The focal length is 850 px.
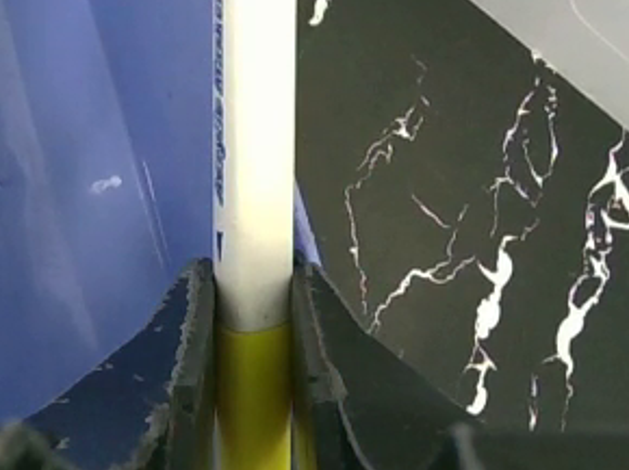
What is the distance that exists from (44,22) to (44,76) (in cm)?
1.4

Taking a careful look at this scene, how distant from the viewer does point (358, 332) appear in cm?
11.1

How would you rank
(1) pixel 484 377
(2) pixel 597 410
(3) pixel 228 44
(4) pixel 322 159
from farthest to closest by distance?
(2) pixel 597 410 → (1) pixel 484 377 → (4) pixel 322 159 → (3) pixel 228 44

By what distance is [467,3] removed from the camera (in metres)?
0.280

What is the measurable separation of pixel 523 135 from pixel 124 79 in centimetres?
14.0

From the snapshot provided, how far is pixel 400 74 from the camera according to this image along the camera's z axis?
26.4 cm

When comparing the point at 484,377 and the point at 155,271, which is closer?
the point at 155,271

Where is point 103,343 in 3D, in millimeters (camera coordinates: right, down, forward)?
(-53, 27, 211)

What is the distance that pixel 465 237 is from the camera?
27.0 centimetres

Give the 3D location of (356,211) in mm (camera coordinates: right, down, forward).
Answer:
(12, -7, 252)

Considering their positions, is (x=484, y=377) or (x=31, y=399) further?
(x=484, y=377)

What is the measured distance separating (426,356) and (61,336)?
10.9 centimetres

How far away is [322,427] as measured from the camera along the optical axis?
0.081 m

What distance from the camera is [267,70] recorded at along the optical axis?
12.7 cm

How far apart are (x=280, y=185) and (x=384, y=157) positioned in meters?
0.130

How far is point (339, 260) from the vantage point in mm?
247

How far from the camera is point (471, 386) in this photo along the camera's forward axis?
0.872 feet

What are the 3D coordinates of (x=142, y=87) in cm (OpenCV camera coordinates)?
(-4.3, -3.6, 20.5)

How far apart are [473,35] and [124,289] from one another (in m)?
0.144

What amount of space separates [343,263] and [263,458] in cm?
11.7

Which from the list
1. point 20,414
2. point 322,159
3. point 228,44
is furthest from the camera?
point 322,159

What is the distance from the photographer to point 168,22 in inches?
7.33

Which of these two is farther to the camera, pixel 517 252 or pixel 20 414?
pixel 517 252
